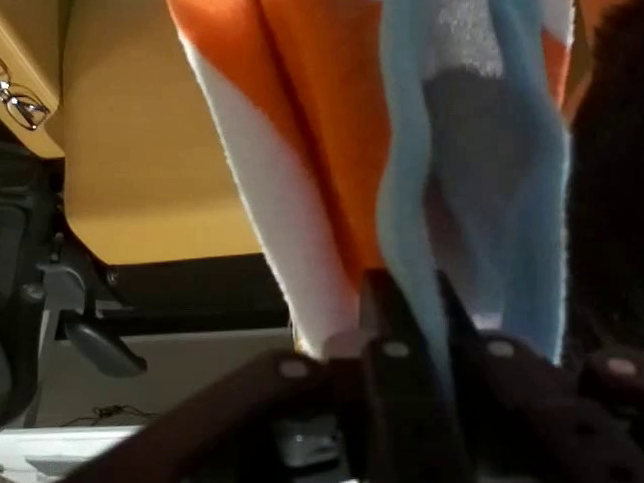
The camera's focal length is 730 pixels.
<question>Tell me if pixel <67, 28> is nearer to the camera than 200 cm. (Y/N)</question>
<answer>Y.</answer>
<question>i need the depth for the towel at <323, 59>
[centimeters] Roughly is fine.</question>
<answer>18 cm.</answer>
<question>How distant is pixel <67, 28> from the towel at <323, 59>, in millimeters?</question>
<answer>928 mm.</answer>
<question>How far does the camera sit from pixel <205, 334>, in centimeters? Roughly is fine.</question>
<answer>242 cm.</answer>
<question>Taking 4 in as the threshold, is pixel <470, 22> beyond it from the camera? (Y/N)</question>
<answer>Y.</answer>
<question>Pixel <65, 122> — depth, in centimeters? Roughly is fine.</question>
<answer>96 cm.</answer>
